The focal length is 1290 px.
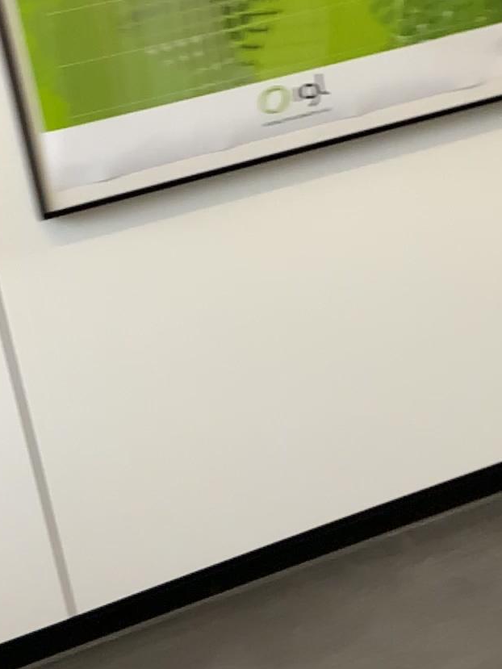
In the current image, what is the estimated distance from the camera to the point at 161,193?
2.17 metres

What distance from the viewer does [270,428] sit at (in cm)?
244

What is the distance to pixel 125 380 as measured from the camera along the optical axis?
2.29m

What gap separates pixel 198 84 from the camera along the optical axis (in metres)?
2.09

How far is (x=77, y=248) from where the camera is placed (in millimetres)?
2162

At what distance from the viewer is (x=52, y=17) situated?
1970mm

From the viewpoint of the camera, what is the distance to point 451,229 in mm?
2400

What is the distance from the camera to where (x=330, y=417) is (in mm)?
2471

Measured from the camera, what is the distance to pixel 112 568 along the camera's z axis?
2440 millimetres
